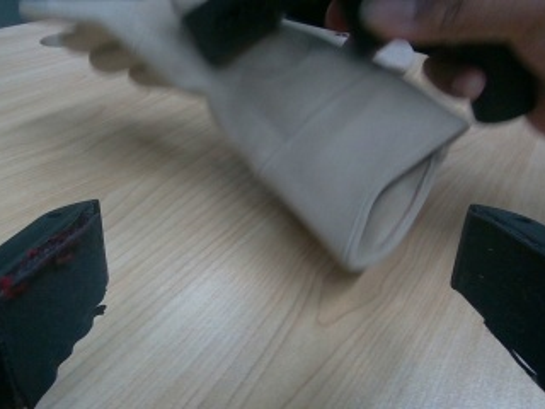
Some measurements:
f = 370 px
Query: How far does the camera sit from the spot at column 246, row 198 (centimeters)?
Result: Around 20.7 centimeters.
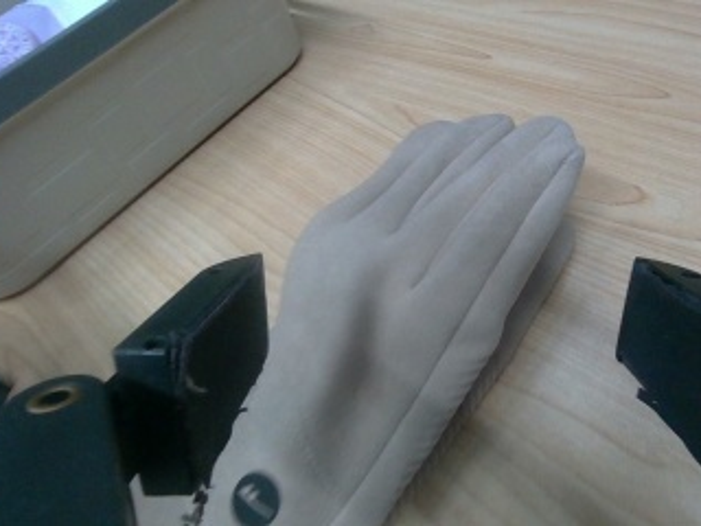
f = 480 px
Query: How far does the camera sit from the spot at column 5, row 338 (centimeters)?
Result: Around 25.5 centimeters.
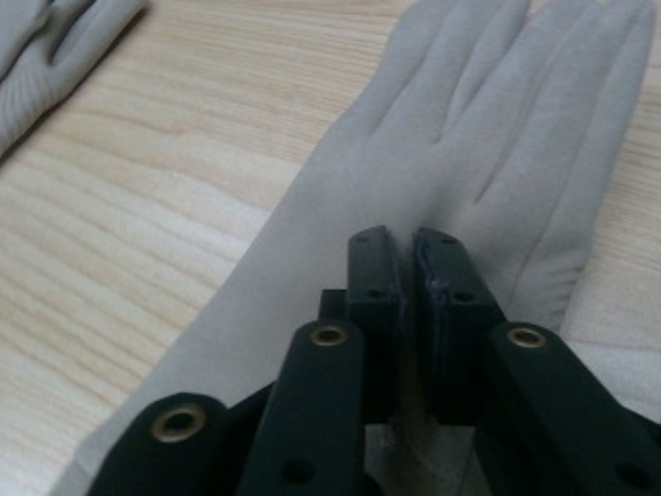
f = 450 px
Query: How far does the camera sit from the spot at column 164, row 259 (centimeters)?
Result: Around 13.5 centimeters.
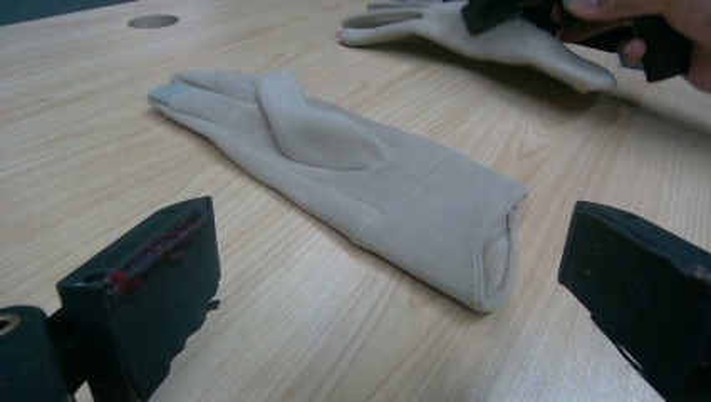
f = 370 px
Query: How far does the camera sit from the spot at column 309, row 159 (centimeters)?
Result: Around 20.2 centimeters.
